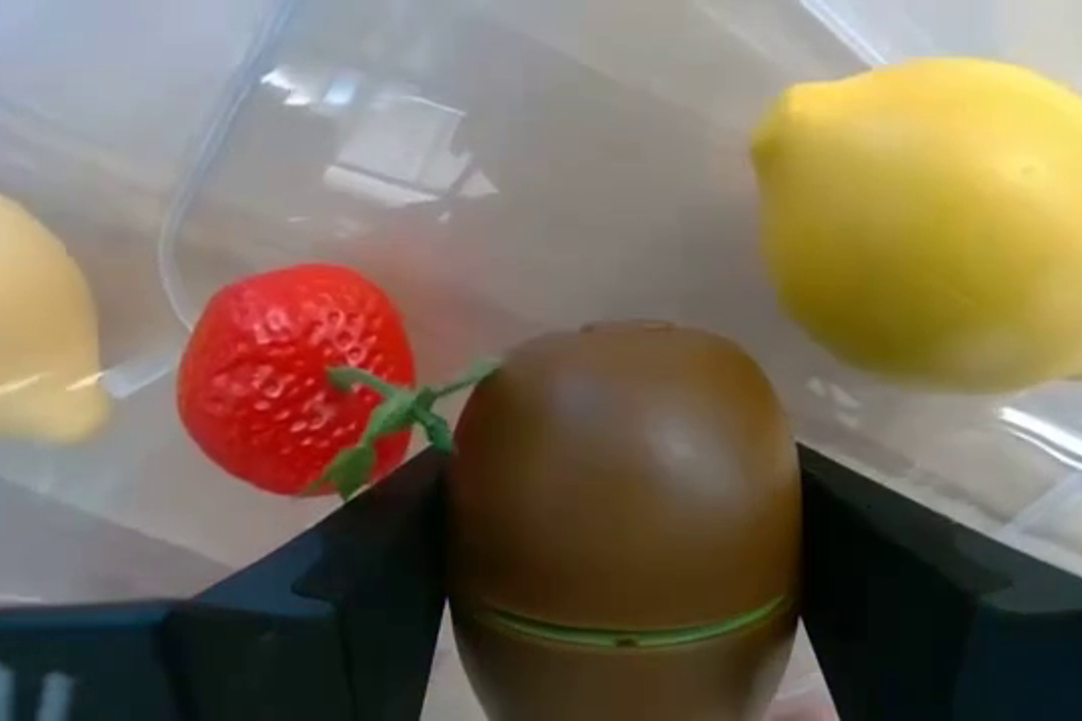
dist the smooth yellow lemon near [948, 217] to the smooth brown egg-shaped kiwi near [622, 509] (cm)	5.2
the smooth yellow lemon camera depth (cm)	7.7
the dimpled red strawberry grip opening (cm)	3.7
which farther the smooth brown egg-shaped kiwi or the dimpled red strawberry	dimpled red strawberry
